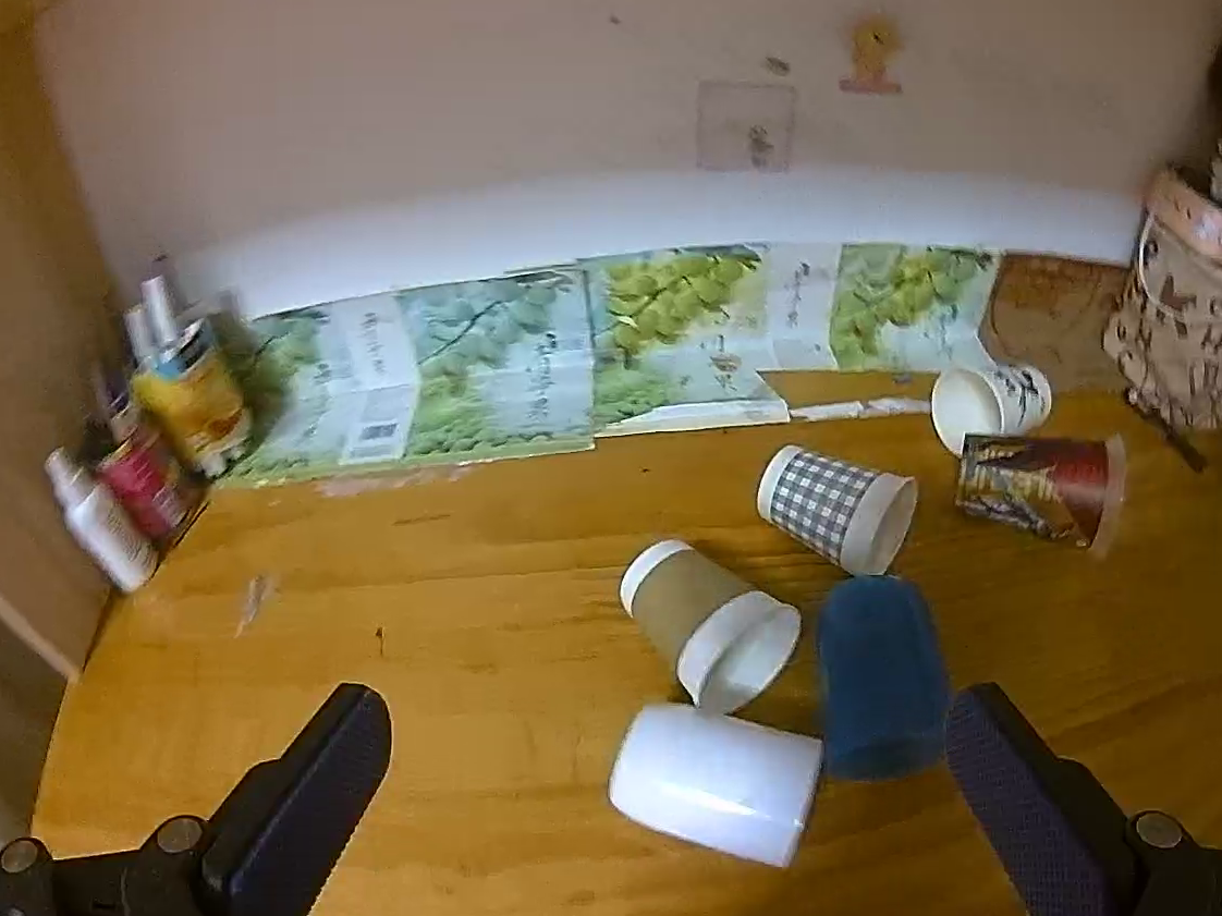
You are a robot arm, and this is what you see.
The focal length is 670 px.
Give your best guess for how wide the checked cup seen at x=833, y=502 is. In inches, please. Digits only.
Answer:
2.3
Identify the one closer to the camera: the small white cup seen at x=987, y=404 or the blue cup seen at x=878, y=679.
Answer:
blue cup
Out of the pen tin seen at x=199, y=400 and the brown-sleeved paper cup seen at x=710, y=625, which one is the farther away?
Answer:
pen tin
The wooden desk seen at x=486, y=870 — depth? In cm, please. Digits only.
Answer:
29.3
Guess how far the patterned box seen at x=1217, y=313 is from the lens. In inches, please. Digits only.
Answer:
15.9
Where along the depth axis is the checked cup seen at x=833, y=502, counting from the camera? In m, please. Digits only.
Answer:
0.379
